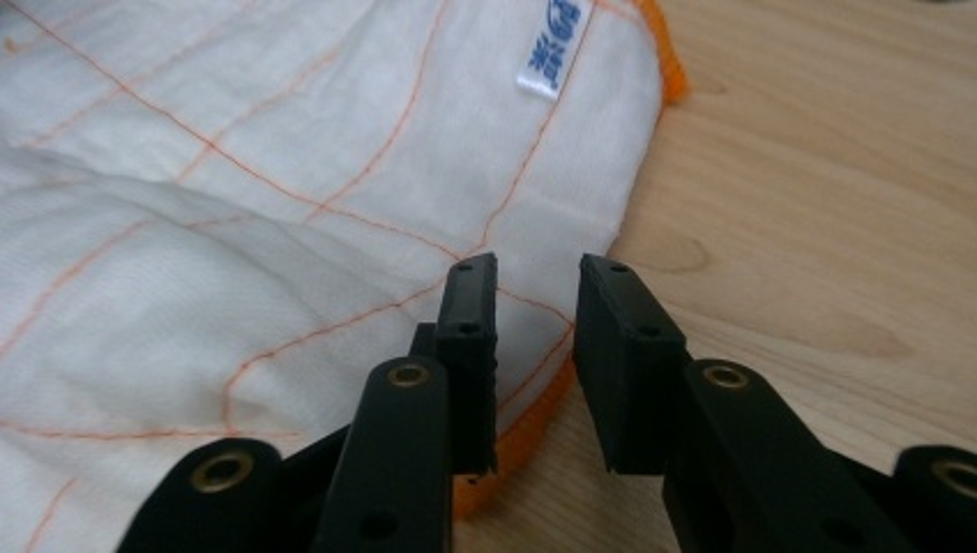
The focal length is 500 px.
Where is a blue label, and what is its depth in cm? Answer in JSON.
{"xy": [554, 42], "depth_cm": 15.7}
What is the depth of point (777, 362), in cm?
12.4
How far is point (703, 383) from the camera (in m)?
0.068
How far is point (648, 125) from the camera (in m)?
0.150
